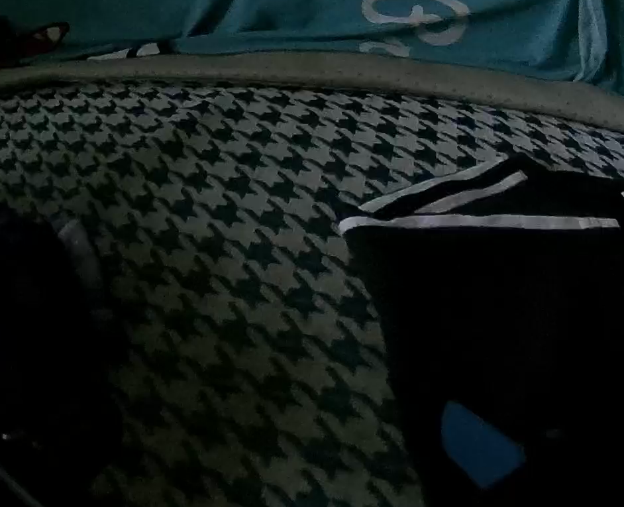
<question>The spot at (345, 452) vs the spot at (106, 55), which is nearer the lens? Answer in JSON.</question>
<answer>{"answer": "spot at (345, 452)"}</answer>
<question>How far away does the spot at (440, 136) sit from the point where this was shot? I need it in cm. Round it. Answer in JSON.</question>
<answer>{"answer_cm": 29}</answer>
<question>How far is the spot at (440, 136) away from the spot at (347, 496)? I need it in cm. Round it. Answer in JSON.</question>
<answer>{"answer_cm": 21}</answer>
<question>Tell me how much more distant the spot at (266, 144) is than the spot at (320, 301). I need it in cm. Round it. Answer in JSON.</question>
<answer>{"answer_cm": 7}</answer>
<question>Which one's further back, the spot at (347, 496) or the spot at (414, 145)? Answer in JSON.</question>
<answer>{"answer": "spot at (414, 145)"}</answer>
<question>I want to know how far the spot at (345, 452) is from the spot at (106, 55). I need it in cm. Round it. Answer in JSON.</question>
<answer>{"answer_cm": 34}</answer>
